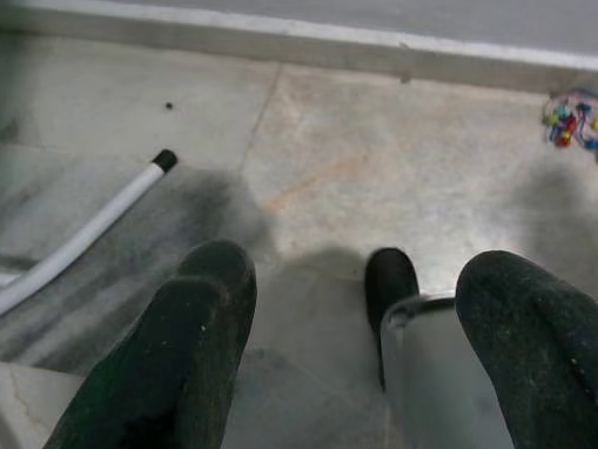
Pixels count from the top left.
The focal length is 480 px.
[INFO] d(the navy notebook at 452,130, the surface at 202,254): Not visible.
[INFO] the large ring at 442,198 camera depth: No large ring visible.
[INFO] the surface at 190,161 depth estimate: 70.3 centimetres.
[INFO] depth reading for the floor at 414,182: 64.8 centimetres.
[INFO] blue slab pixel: Not in the image.
